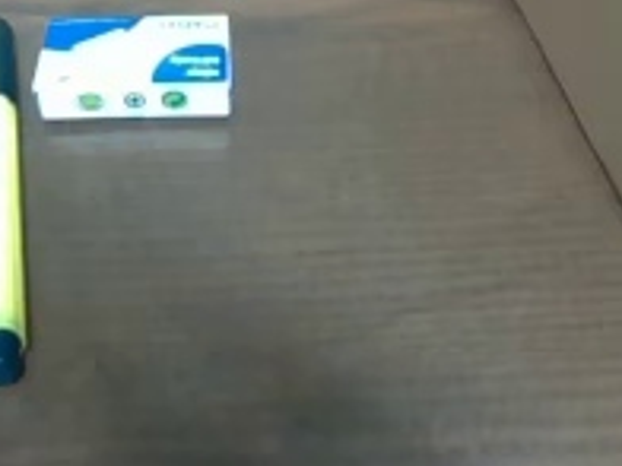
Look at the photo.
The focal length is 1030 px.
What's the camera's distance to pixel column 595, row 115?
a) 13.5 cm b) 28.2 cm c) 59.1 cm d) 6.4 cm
b
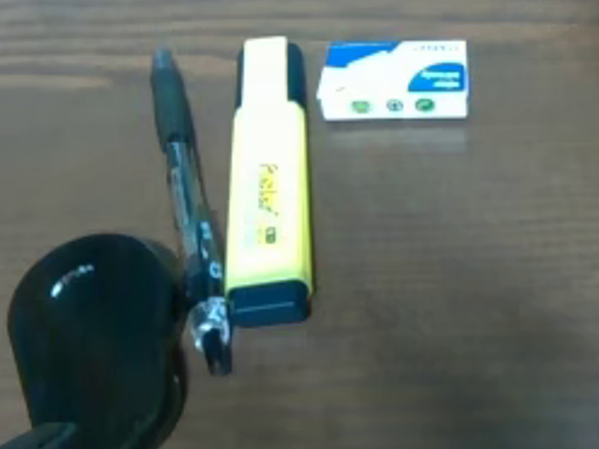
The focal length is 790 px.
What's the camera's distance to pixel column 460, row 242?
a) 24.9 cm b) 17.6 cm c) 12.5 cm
a
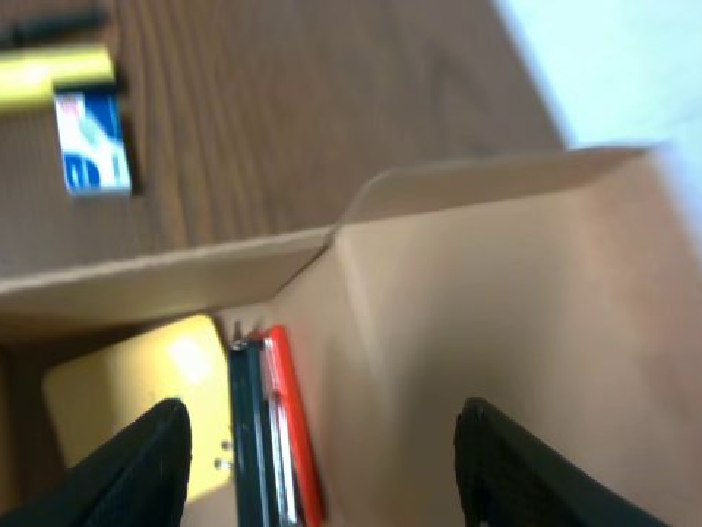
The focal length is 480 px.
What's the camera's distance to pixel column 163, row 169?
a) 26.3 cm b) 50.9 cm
a
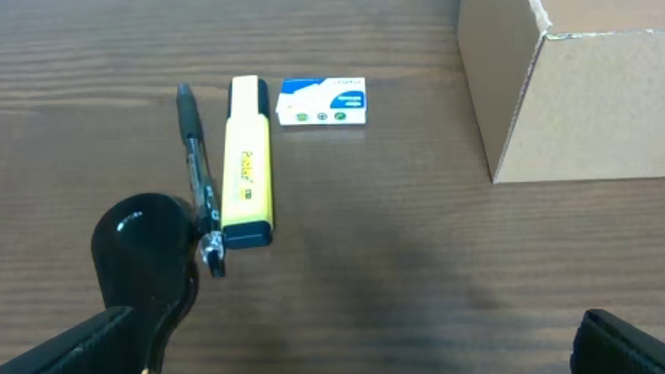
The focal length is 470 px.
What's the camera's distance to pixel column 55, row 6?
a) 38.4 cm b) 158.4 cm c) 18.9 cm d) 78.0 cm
a
